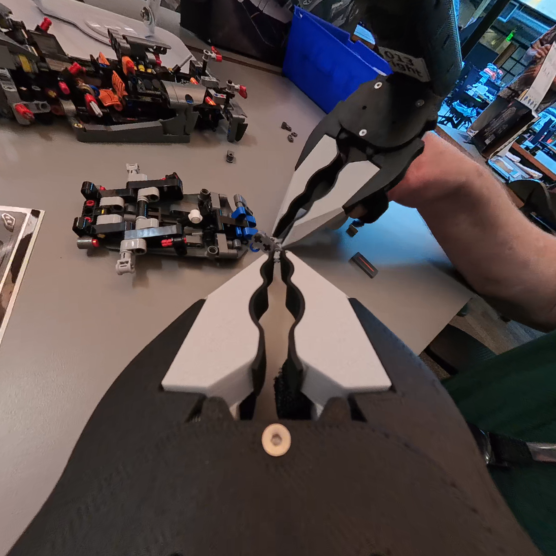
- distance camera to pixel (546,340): 19.3 centimeters
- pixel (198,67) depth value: 30.0 centimeters
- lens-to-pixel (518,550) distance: 3.9 centimeters
